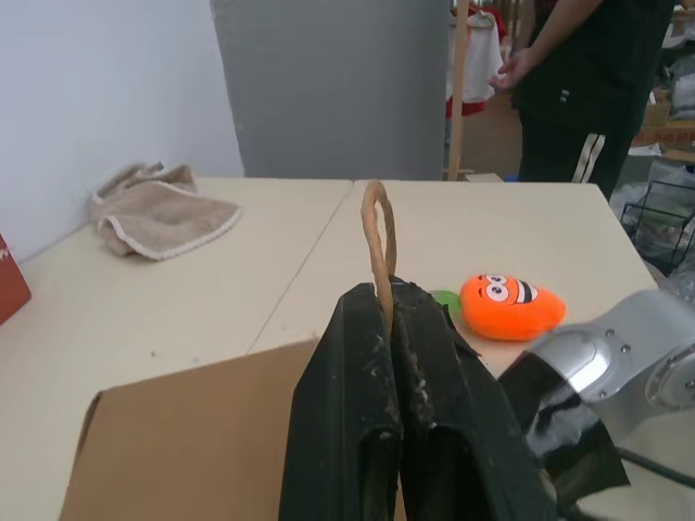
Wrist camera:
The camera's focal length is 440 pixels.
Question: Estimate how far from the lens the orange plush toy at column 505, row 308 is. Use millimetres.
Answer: 397 mm.

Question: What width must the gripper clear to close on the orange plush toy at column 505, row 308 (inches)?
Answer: 2 in.

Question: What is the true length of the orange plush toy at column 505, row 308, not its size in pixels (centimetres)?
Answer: 9 cm.

